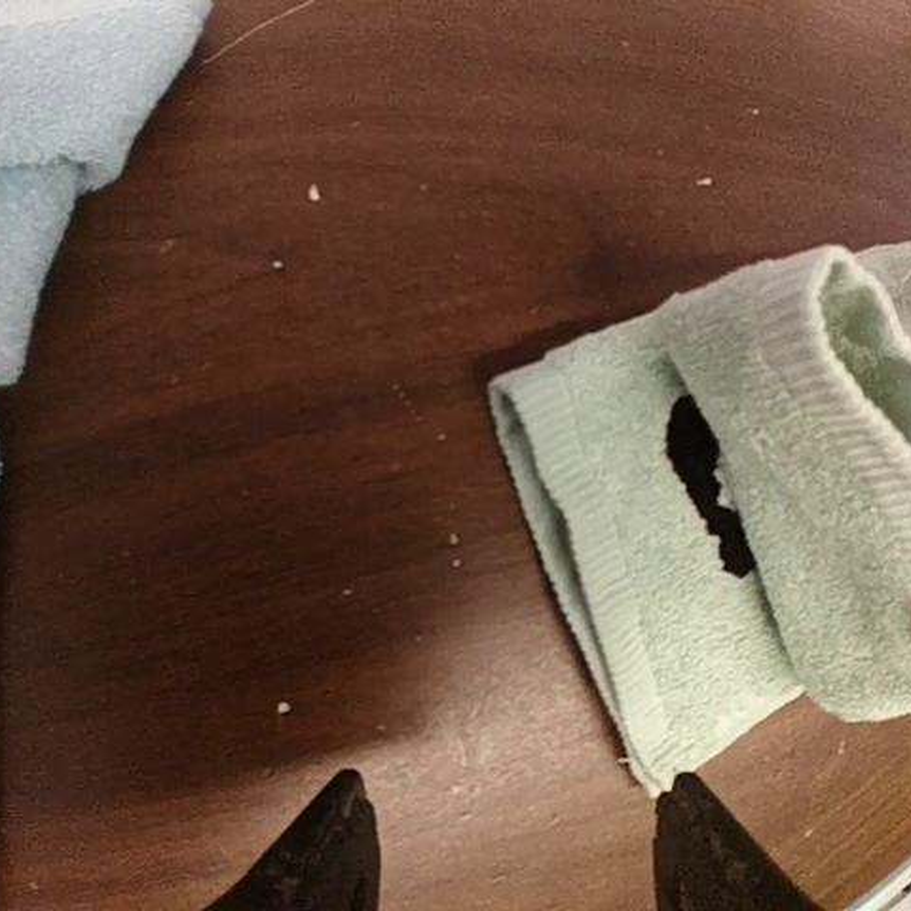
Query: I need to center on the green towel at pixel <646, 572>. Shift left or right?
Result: right
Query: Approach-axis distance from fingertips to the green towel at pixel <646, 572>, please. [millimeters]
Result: roughly 71 mm
